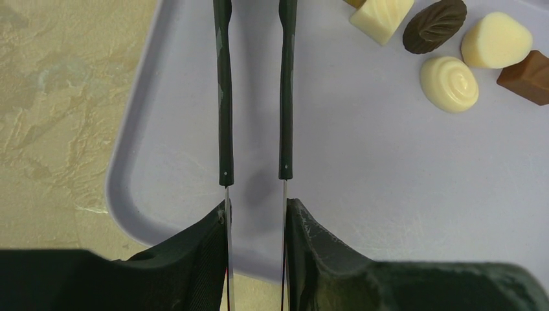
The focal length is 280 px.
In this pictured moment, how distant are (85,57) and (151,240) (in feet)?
0.38

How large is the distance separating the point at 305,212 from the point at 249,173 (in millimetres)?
54

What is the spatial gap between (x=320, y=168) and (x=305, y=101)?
4.2 cm

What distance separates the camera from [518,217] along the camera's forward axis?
0.606 ft

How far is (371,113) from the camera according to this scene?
0.17 meters

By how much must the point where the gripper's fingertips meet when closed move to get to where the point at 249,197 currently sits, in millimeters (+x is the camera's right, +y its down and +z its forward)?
(-10, -1, 24)

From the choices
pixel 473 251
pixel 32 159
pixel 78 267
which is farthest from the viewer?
pixel 473 251

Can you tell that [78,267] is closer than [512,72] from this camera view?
Yes

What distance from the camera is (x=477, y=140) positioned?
0.18 m

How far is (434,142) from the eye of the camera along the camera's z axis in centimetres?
17.7

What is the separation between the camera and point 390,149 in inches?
6.91

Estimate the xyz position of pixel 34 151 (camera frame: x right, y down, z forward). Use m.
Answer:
(-0.145, -0.004, 0.164)

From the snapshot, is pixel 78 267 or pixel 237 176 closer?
pixel 78 267

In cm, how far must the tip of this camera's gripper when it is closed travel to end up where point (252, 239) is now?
3.7

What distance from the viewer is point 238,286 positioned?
17.9cm

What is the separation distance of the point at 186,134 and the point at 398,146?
0.432 feet

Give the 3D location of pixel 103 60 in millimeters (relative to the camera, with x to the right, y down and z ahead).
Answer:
(-104, -58, 163)

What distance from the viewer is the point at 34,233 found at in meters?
0.17

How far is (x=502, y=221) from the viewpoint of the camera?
0.18 metres

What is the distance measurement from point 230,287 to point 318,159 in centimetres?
9.9

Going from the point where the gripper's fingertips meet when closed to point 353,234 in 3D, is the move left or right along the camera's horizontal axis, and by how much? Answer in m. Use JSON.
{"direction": "right", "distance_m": 0.056}

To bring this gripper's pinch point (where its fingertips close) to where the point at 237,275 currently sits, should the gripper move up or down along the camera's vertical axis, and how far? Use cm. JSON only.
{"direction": "down", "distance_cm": 5.0}

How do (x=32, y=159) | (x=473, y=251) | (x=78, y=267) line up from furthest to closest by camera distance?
(x=473, y=251), (x=32, y=159), (x=78, y=267)

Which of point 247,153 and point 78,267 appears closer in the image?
point 78,267

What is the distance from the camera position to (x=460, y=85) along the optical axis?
0.531 feet

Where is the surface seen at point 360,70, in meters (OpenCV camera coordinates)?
(0.051, -0.054, 0.171)

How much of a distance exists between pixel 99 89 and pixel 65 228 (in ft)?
0.29
